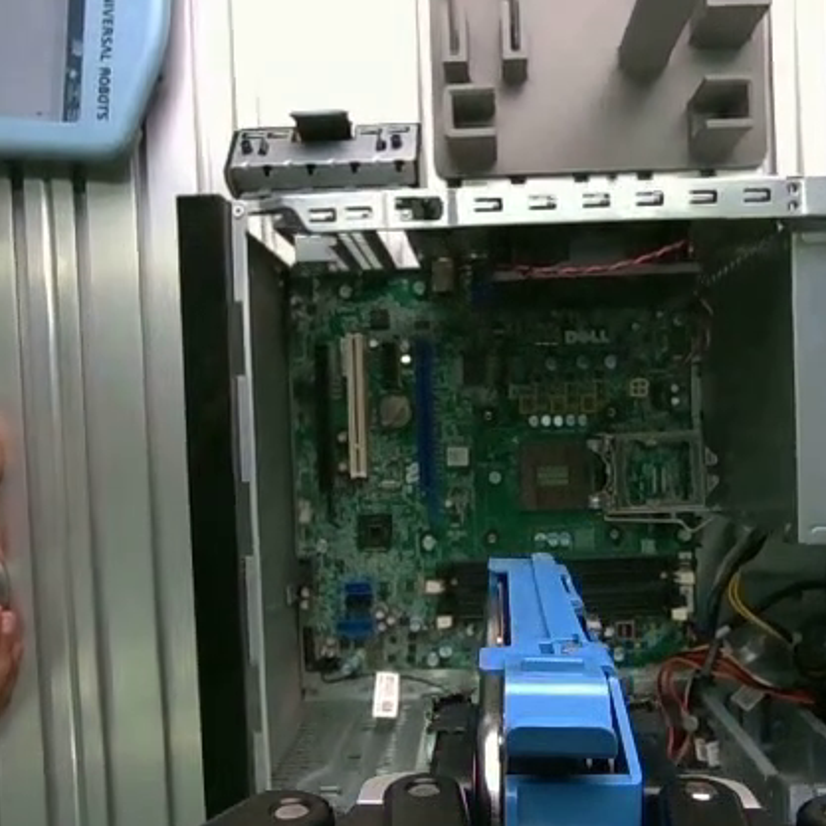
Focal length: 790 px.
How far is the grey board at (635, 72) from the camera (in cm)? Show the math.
Actual span ≈ 20.6 cm
Edge pixels: (432, 72), (765, 72)
Span in the image = 765 − 432 = 333 px
Distance from the camera = focal length × actual span ÷ span in the image = 790 × 20.6 ÷ 333 = 48.9 cm
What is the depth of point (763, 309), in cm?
36.8
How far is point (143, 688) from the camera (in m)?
0.50
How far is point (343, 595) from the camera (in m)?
0.48
